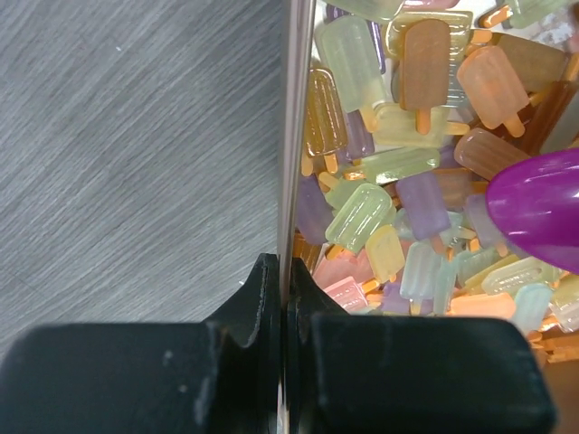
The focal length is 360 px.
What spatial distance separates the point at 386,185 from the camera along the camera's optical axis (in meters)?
0.15

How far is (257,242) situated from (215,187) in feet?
0.13

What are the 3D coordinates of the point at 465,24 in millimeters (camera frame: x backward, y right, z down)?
(-125, 62, -69)

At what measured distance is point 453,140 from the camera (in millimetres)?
142

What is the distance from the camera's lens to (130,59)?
0.579 feet

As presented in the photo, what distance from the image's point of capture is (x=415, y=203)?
15.3 cm

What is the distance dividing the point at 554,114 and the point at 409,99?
56mm

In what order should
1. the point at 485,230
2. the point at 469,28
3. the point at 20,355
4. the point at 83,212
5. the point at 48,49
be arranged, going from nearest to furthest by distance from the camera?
the point at 20,355 < the point at 469,28 < the point at 485,230 < the point at 48,49 < the point at 83,212

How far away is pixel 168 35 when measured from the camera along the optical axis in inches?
6.72

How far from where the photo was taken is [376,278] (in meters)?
0.17

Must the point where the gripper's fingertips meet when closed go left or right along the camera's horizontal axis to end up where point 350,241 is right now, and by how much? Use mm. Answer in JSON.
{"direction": "right", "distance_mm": 31}

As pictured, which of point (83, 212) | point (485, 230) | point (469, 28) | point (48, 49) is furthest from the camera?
point (83, 212)

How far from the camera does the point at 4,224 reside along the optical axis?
222 mm

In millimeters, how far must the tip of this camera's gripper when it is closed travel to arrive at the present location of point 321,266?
28

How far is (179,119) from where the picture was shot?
18.6 centimetres

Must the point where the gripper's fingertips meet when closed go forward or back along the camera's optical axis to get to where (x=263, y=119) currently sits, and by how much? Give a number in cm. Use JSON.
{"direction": "forward", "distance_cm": 3.2}

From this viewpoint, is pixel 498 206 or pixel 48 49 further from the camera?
pixel 48 49

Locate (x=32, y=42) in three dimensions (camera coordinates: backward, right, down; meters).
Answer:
(-0.178, -0.131, -0.090)

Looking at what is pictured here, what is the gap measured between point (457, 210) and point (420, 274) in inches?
1.36

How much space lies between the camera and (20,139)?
0.653ft

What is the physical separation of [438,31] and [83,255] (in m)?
0.23

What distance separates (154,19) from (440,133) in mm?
142

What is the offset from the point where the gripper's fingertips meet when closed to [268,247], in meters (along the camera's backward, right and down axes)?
(-0.059, -0.010, -0.002)

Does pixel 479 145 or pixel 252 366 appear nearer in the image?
pixel 252 366

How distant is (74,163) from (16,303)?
0.12 metres

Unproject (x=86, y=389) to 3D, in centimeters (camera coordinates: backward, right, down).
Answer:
(-2.9, -1.7, 1.4)

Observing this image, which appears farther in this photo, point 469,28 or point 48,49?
point 48,49
